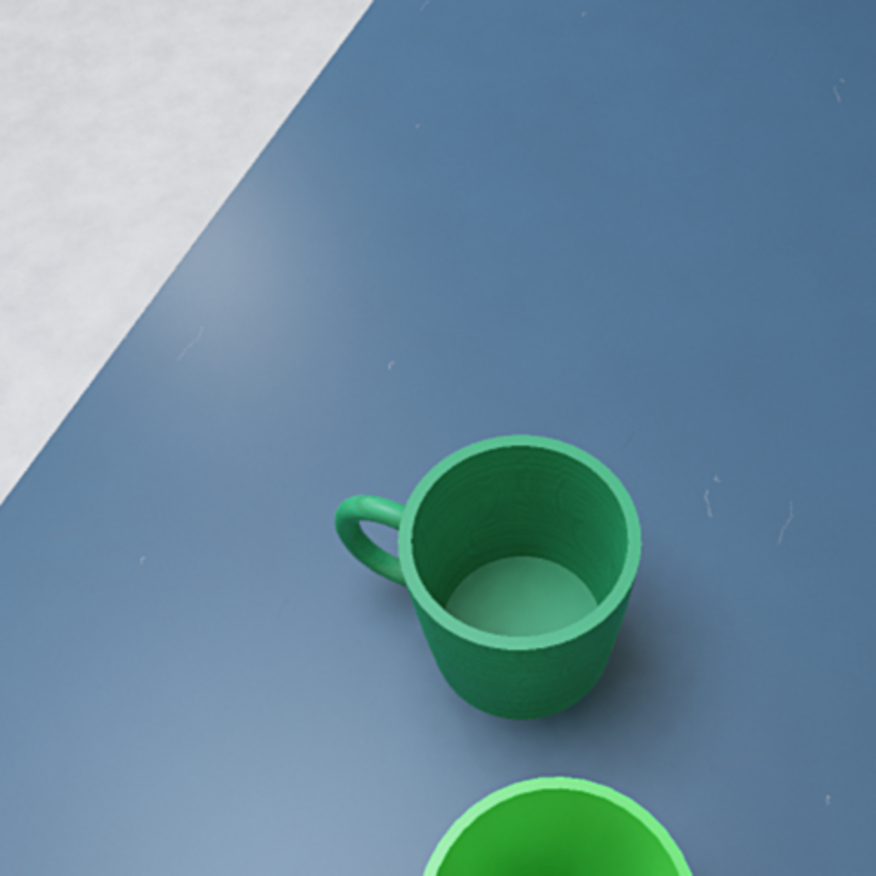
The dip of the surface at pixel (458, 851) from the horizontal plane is 83 deg.
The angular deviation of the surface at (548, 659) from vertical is 2 deg.
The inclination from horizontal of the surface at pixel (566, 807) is 84 deg.
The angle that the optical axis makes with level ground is 56 deg.
